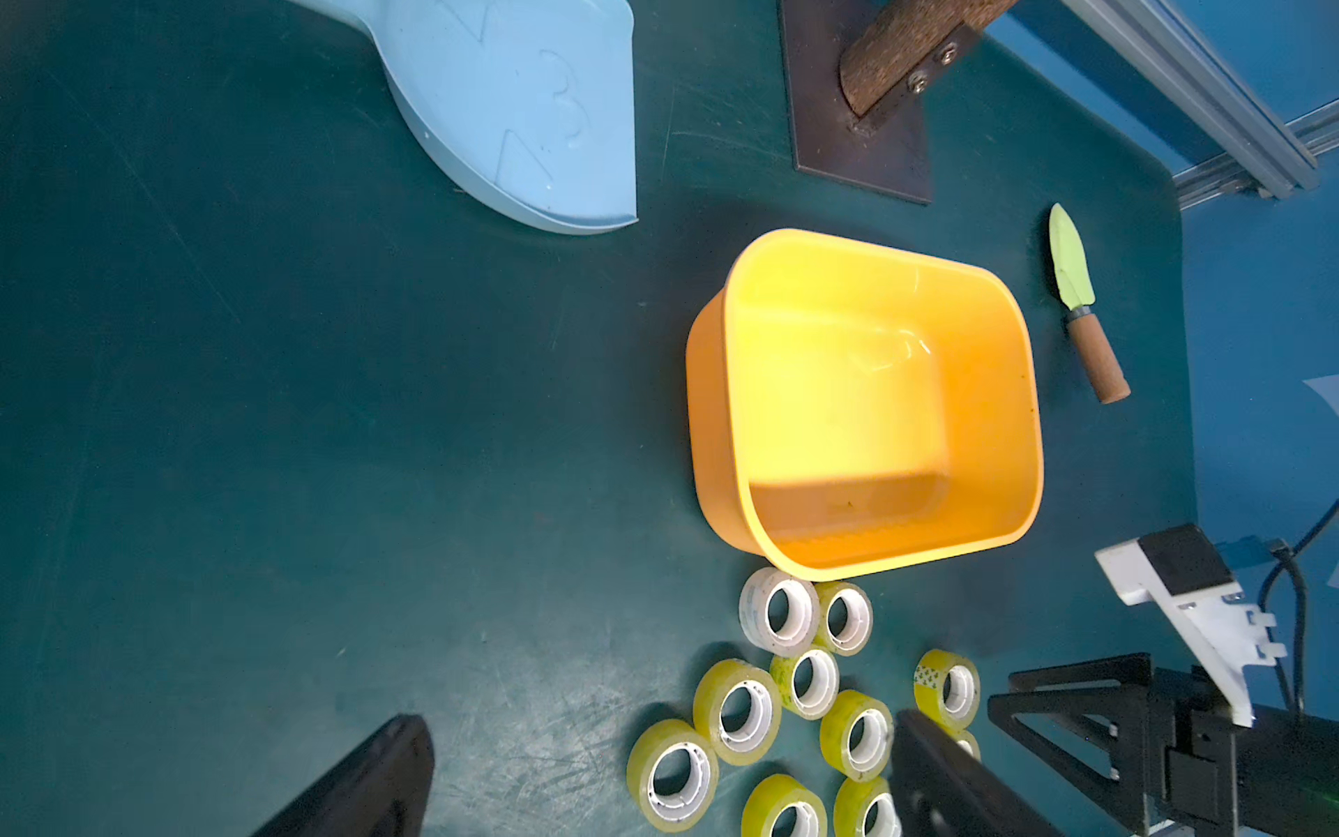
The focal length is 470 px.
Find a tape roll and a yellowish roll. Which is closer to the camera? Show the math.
Tape roll: pixel (862, 759), depth: about 29.0 cm
Yellowish roll: pixel (778, 794), depth: about 26.3 cm
Depths: 26.3 < 29.0
Answer: yellowish roll
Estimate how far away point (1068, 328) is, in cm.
45.1
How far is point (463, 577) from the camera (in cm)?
21.5
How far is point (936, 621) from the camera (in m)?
0.346
